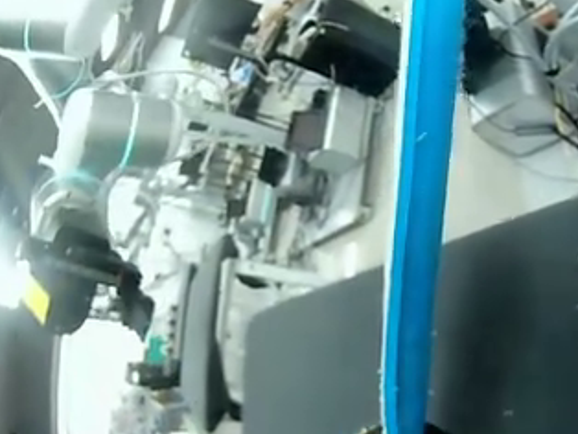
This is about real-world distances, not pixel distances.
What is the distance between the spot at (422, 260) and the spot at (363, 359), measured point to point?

298 mm

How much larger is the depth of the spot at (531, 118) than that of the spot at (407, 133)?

739 mm

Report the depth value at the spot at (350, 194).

2018 mm

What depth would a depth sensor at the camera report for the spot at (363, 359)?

336 mm

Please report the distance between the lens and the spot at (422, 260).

68 mm

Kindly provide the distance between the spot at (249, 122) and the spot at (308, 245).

839 mm

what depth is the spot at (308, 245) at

2423 mm

